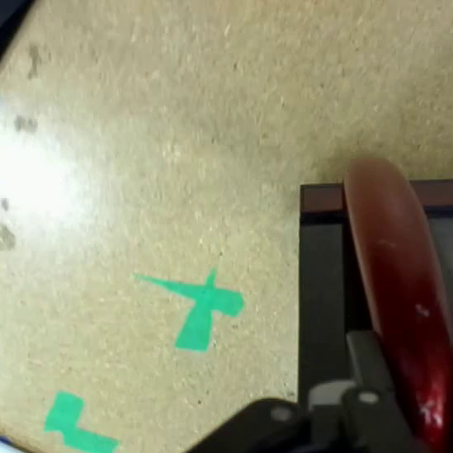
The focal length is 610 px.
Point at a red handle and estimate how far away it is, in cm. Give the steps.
Position in the image: (395, 256)
Opposite edges: (378, 336), (451, 320)
Apparent size = sqrt((451 - 378)^2 + (336 - 320)^2) = 75 px
True size ≈ 1.9 cm
Depth = focal length * true size / apparent size = 610 * 1.9 / 75 = 15.5 cm
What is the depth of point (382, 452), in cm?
10.1
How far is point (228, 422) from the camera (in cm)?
11.7
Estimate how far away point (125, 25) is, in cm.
34.2
